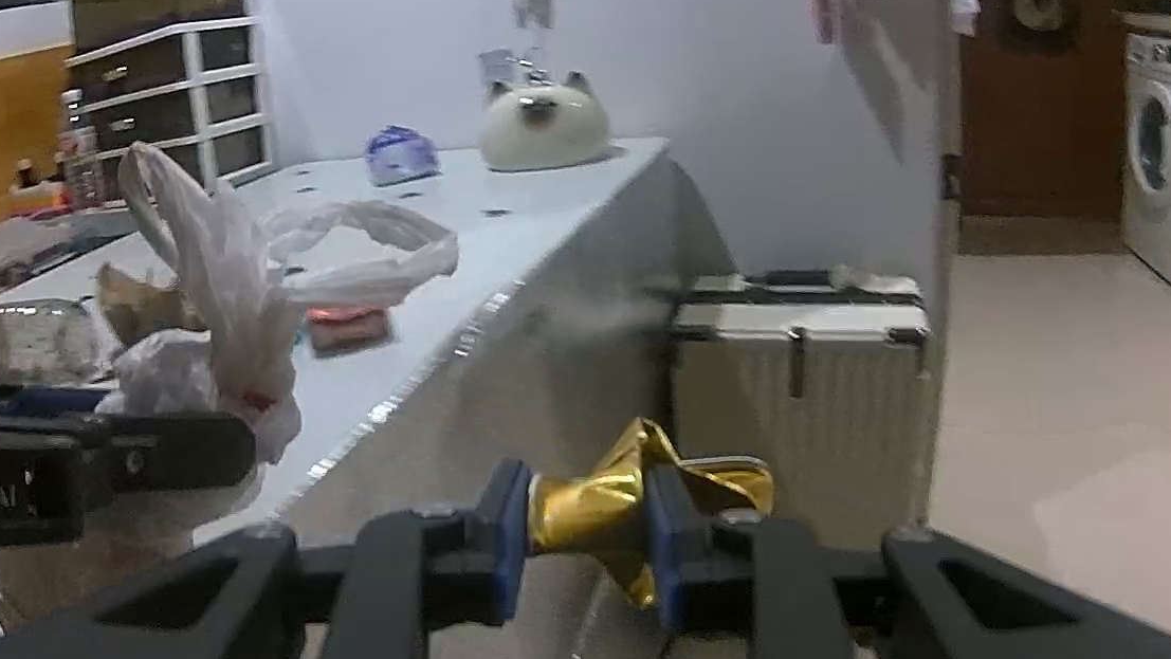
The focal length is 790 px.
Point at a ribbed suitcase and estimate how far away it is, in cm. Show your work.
Location: (802, 372)
Endpoints: (675, 410), (924, 410)
Size in pixels = 924 - 675 = 249 px
Real size: about 33.7 cm
Distance = focal length * real size / size in pixels = 790 * 33.7 / 249 = 106.9 cm
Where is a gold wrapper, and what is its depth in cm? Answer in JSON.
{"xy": [597, 515], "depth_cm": 12.7}
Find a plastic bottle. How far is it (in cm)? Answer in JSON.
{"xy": [79, 147], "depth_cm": 118.3}
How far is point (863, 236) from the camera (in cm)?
113.4
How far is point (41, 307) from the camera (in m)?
0.49
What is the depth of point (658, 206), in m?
1.06
